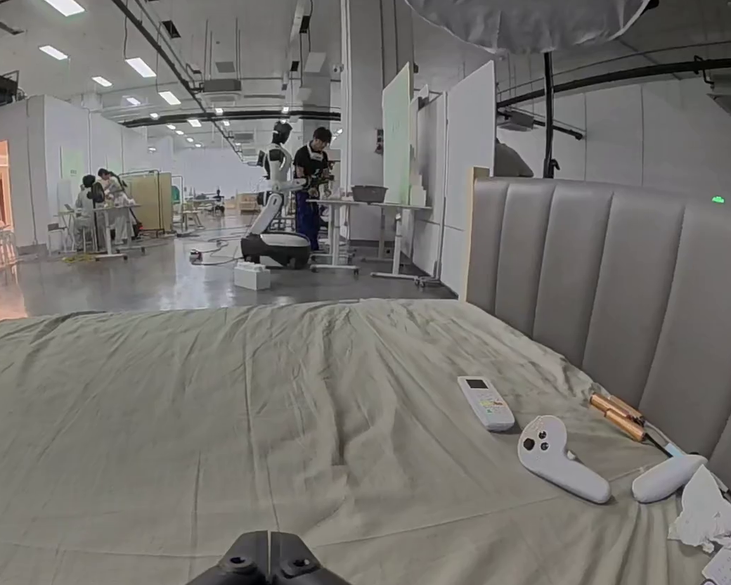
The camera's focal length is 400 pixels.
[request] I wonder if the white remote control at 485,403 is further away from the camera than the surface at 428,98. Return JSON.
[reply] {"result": false}
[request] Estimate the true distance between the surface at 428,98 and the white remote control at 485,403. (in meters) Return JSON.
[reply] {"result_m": 4.230}
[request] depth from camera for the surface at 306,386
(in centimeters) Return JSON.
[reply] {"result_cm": 57.6}
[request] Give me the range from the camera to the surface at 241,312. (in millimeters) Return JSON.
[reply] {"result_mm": 924}
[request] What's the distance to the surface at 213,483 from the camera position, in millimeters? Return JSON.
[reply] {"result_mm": 344}
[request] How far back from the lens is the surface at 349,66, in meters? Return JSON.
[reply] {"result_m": 5.566}
